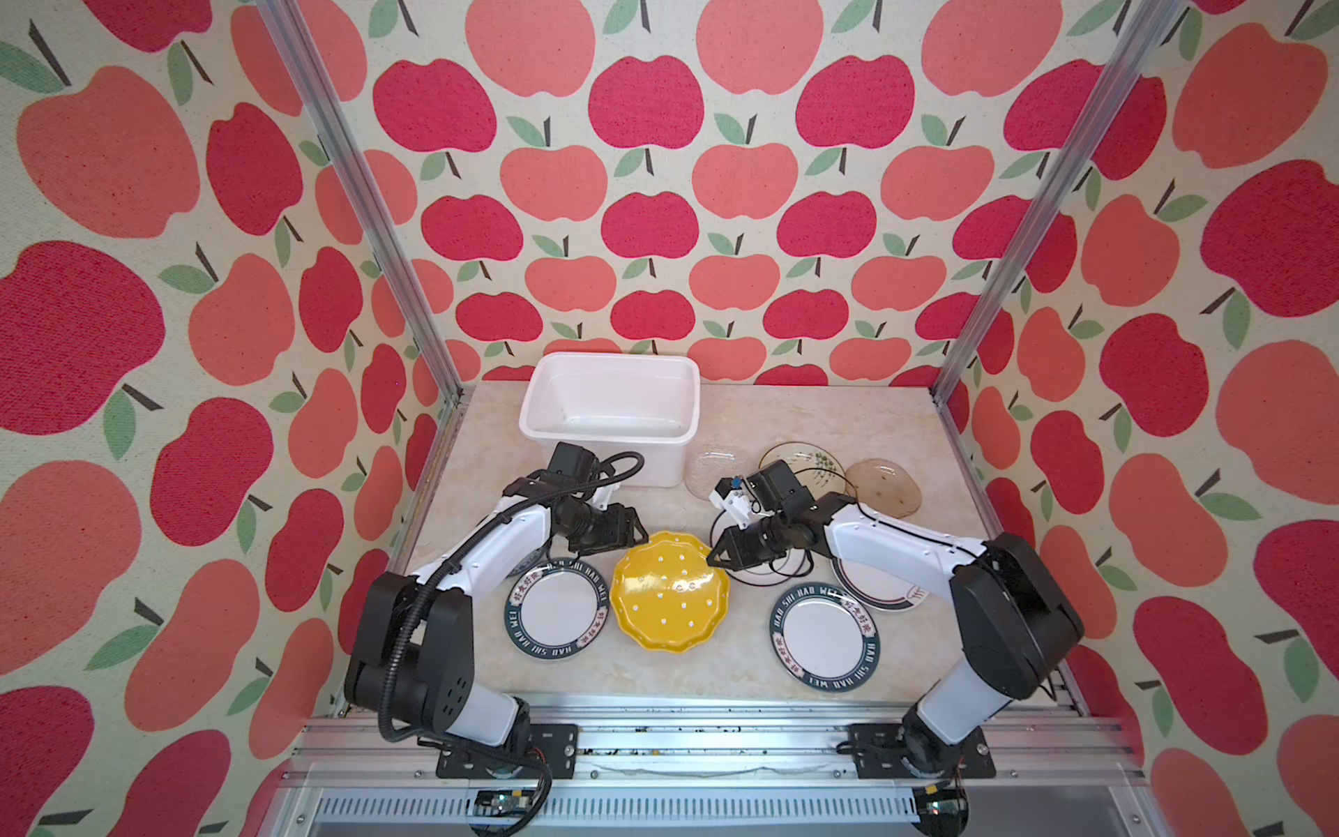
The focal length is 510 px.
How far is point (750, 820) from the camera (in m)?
0.71
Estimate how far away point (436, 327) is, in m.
1.13
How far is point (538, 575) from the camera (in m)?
0.92
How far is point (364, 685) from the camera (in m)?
0.45
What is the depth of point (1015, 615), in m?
0.47
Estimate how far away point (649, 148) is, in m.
0.87
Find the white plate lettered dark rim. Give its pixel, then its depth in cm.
(823, 633), 86.0 cm
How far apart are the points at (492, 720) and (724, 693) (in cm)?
36.5
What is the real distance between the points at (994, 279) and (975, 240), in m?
0.10
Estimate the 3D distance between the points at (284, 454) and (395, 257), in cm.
45.0
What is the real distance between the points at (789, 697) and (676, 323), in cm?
76.4
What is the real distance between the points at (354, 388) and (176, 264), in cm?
35.1
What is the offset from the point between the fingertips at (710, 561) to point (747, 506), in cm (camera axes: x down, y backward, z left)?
-10.1, 4.9, -5.7
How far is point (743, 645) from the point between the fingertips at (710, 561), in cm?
14.8
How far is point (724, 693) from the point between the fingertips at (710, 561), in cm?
20.4
